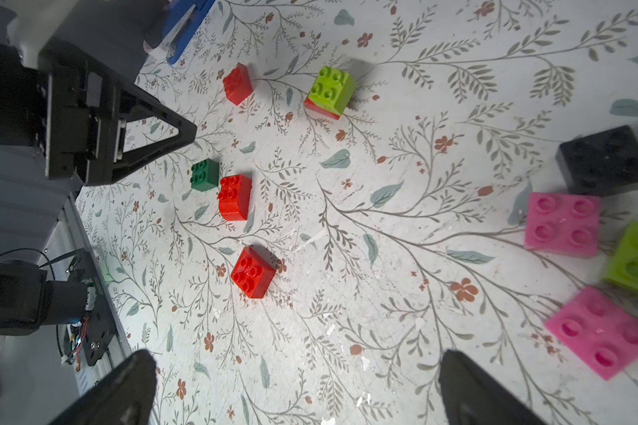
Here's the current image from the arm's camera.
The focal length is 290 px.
Where would you grab the pink square brick at pixel 562,224, its left or right side, to pull it out toward the nearest side edge of the image? right
If the image centre were the origin and the x-axis pointed left, would the pink square brick at pixel 562,224's x value be negative or positive? negative
